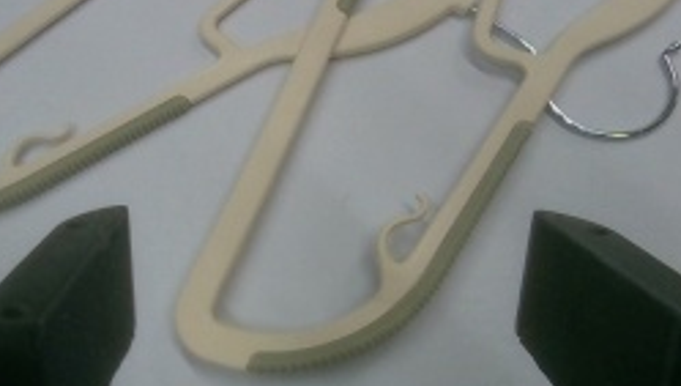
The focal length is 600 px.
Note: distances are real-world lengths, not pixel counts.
[INFO] measured distance the spot at pixel (140, 297) to the spot at pixel (526, 102): 0.147m
[INFO] sensor-to-spot at pixel (140, 297) distance: 0.188m
[INFO] the spot at pixel (192, 335) distance from the spot at pixel (239, 255): 0.030m
